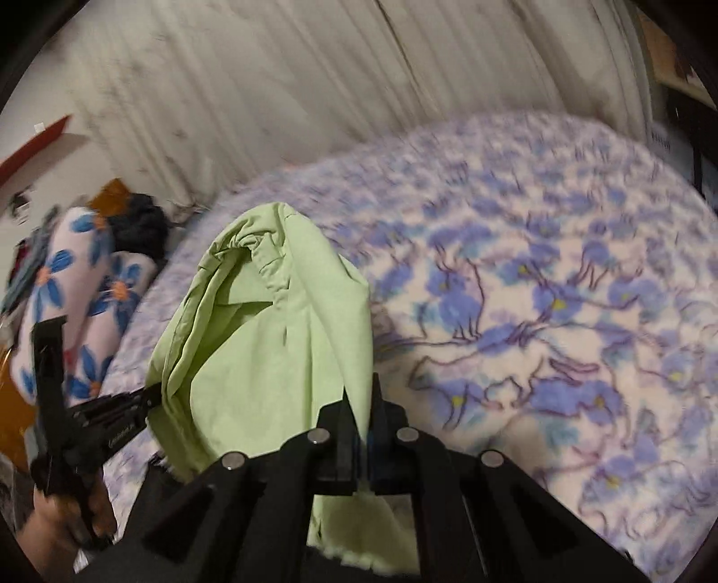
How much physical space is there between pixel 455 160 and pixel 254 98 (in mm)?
831

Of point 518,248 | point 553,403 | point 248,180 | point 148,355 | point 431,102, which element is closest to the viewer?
point 553,403

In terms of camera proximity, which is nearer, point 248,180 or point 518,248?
point 518,248

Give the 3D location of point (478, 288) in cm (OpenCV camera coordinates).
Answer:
(12.5, -2.1, 27.4)

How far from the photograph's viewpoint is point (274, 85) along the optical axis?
0.727 metres

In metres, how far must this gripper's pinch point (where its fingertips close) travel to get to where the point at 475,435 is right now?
0.124

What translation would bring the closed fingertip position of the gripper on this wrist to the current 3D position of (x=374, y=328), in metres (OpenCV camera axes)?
(0.015, -0.015, 0.166)

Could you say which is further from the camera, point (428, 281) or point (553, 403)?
point (428, 281)

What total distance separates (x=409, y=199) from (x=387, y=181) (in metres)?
0.117

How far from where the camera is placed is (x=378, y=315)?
1.000ft

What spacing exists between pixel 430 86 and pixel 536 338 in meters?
0.895

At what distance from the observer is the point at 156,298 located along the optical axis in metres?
0.628

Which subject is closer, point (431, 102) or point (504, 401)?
point (504, 401)

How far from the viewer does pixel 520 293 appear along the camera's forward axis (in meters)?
0.248

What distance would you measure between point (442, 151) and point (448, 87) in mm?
413

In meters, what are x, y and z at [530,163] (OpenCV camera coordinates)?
(0.309, -0.265, 0.379)

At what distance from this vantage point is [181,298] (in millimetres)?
544

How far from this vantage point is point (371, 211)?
1.475ft

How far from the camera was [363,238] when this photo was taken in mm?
404

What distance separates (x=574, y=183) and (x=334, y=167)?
61.4 cm

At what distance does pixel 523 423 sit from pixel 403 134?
0.825 m

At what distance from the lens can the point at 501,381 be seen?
0.674 feet

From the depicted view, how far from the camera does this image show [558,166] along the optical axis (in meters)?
0.346

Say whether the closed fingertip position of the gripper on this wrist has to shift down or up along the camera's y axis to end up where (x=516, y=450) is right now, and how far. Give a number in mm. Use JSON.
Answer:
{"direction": "down", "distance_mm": 72}

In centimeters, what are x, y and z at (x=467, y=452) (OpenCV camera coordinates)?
(8.3, 11.2, 18.1)

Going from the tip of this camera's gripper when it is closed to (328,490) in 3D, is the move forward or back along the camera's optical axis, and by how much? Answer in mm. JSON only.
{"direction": "back", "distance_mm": 65}

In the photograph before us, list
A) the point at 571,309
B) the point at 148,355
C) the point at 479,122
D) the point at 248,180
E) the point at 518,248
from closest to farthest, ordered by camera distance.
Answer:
the point at 571,309 < the point at 518,248 < the point at 148,355 < the point at 479,122 < the point at 248,180
